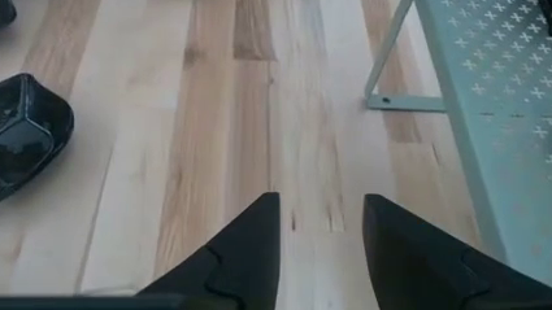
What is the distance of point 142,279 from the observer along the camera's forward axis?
27.5cm

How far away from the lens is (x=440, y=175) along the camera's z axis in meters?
0.334

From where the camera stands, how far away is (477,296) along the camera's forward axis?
58 millimetres

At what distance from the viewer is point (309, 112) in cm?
35.7

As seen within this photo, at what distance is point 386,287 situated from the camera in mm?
88

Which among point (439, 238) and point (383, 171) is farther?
point (383, 171)

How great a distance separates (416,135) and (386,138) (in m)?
0.027

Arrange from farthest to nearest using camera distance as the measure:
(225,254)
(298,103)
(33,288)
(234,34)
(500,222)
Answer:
(234,34), (298,103), (33,288), (500,222), (225,254)

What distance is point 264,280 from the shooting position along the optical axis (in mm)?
77

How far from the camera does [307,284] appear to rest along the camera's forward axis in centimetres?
28.2

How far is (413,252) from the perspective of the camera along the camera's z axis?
0.074 meters

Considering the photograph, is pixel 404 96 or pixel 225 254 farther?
pixel 404 96

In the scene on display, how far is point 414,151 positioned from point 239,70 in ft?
0.545

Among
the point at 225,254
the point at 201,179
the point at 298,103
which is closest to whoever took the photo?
the point at 225,254

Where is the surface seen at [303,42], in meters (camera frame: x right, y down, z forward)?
(0.026, -0.109, 0.401)

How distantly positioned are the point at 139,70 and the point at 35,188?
0.421 ft

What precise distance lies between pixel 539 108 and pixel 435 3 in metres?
0.081

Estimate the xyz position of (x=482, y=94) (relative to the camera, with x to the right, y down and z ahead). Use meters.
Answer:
(0.100, -0.030, 0.200)

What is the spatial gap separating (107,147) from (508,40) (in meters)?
0.279

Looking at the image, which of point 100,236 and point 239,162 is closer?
point 100,236

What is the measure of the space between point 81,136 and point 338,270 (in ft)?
0.712

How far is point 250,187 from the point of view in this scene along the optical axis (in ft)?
1.036

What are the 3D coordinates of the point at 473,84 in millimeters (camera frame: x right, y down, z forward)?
(97, -34, 203)
